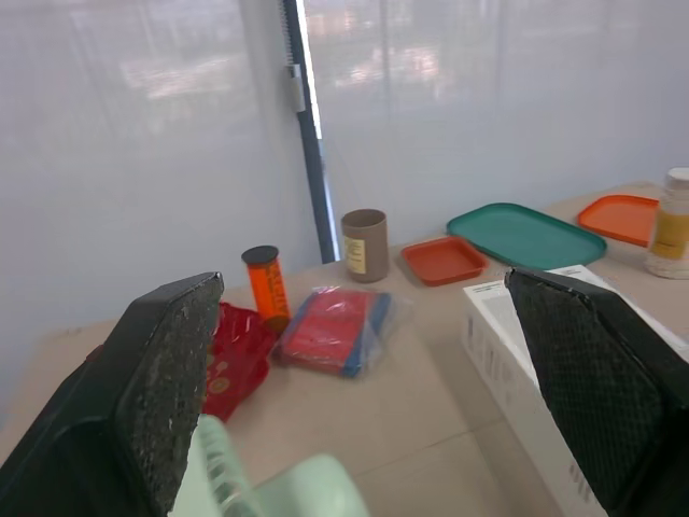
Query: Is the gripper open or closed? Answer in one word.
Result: Open
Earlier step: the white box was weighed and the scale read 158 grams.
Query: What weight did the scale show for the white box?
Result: The scale showed 158 grams for the white box.
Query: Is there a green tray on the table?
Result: Yes, there is a green tray on the table.
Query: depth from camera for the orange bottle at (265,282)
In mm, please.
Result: about 620 mm
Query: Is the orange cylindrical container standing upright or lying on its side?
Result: Standing upright
